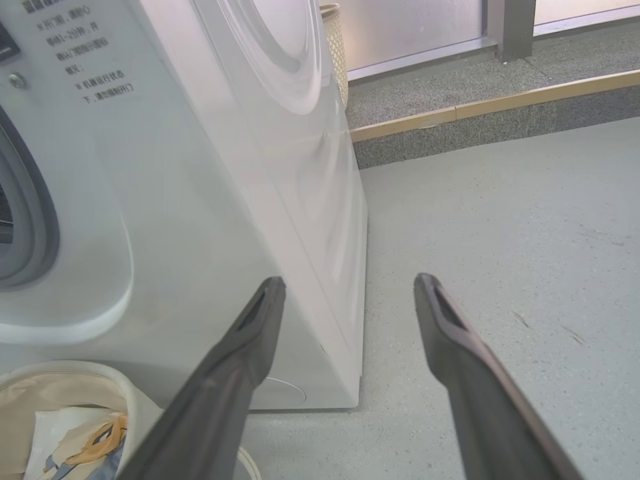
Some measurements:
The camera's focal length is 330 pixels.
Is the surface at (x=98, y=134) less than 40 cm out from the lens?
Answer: yes
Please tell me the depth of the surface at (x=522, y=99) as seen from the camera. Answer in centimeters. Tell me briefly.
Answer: The surface at (x=522, y=99) has a depth from the camera of 72.2 cm.
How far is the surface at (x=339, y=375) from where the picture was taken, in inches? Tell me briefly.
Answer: From the viewpoint of this photo, the surface at (x=339, y=375) is 13.9 in away.
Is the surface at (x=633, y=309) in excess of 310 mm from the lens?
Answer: yes
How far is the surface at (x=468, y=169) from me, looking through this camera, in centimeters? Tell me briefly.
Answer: Seen from the camera, the surface at (x=468, y=169) lies at a depth of 76.1 cm.
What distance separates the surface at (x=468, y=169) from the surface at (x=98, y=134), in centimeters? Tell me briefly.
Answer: The distance from the surface at (x=468, y=169) to the surface at (x=98, y=134) is 75.8 cm.
